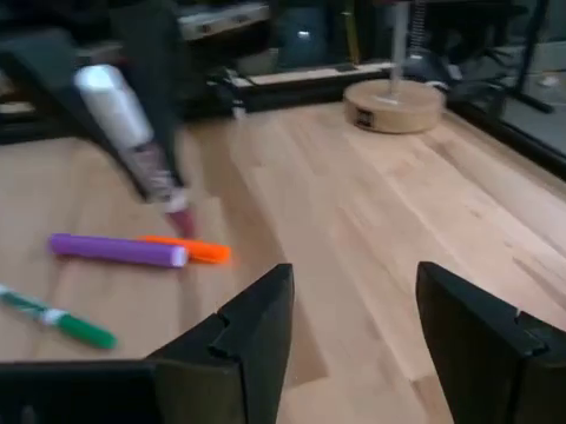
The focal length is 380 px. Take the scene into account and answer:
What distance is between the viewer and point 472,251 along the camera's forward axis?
0.311 metres

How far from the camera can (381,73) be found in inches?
26.47

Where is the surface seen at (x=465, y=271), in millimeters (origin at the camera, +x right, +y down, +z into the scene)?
(147, 48, 294)

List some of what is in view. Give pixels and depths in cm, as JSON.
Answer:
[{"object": "orange marker", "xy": [190, 249], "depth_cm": 33.1}]

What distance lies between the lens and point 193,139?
527 mm

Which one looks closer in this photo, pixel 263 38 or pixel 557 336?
pixel 557 336

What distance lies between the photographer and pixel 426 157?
17.64 inches

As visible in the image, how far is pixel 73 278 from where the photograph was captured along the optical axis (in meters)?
0.325

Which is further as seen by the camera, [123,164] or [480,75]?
[480,75]

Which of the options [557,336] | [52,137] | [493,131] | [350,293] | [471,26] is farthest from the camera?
[471,26]

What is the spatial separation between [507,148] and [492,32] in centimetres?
348.2

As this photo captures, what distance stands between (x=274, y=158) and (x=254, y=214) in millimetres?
117

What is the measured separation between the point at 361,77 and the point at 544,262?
0.462 meters

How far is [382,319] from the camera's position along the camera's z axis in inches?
10.40

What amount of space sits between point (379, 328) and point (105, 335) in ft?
0.600

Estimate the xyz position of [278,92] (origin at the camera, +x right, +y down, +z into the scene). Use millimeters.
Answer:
(-5, -189, 611)

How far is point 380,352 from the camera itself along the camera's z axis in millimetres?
244

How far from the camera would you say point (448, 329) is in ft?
0.264
